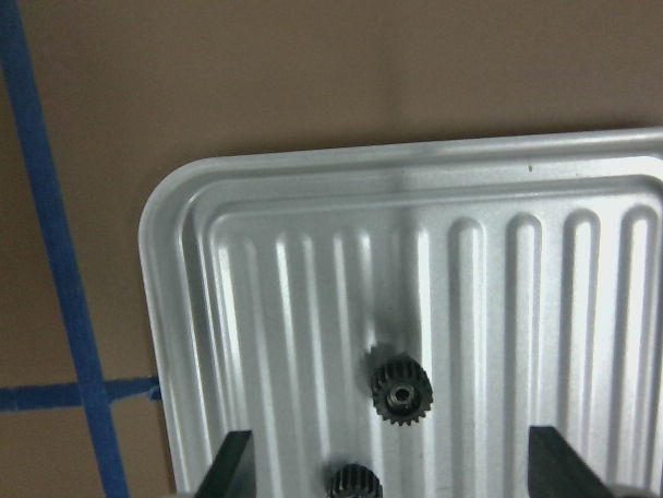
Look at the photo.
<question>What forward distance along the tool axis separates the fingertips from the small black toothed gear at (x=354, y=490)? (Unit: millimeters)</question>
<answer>23</answer>
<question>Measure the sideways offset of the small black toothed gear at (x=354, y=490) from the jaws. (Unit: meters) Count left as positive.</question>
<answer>+0.011</answer>
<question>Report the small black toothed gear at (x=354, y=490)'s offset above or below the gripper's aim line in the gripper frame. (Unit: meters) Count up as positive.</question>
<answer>-0.027</answer>
